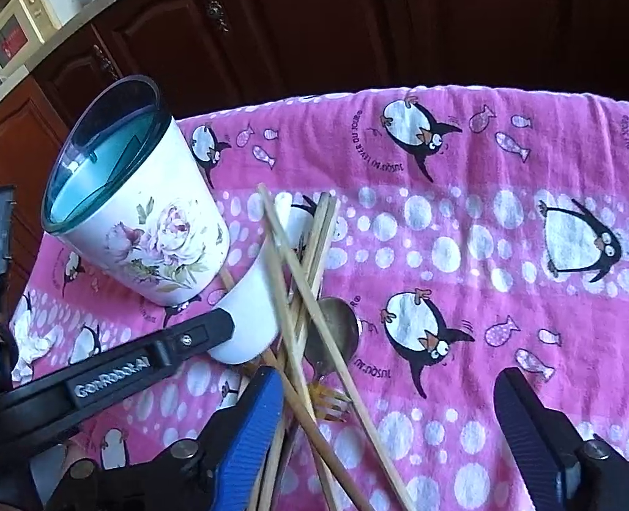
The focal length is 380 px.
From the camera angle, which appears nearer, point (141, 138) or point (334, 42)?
point (141, 138)

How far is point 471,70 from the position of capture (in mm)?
730

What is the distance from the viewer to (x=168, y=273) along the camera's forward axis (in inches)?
10.02

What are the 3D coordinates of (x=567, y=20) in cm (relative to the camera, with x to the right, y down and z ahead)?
(50.0, -51.6, 54.8)

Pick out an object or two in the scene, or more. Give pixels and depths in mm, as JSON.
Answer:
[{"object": "small yellow fork", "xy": [331, 396], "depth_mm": 195}, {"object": "metal spoon", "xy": [334, 325], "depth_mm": 223}, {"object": "pink cloth", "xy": [591, 302], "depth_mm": 168}]

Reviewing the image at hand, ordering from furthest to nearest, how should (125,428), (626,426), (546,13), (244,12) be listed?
(244,12) > (546,13) > (125,428) > (626,426)

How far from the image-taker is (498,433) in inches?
5.93

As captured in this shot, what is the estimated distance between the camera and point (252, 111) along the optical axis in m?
0.318

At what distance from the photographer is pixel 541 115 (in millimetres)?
203

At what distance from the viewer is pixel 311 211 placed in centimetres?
28.1

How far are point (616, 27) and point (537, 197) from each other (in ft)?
2.436

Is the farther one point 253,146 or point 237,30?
point 237,30

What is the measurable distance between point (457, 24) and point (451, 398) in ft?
2.542

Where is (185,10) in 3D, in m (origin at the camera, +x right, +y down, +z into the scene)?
(-0.341, -0.592, 0.742)

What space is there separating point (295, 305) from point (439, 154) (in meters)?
0.137

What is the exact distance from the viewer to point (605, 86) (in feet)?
2.075

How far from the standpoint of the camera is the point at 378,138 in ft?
0.839

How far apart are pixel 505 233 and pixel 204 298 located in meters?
0.216
